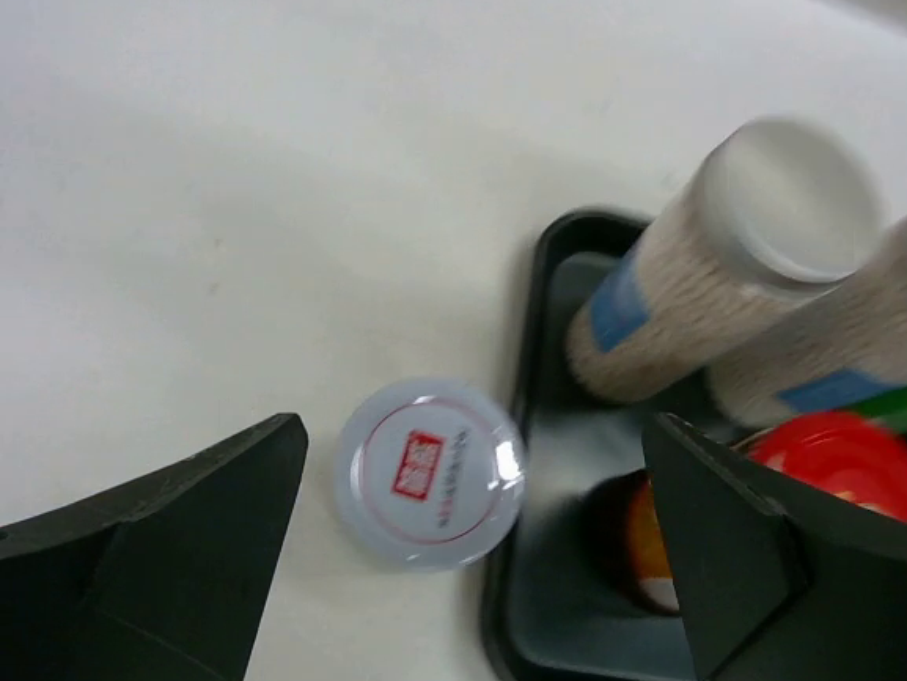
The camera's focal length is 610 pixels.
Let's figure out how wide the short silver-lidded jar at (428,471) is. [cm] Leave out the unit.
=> 5.9
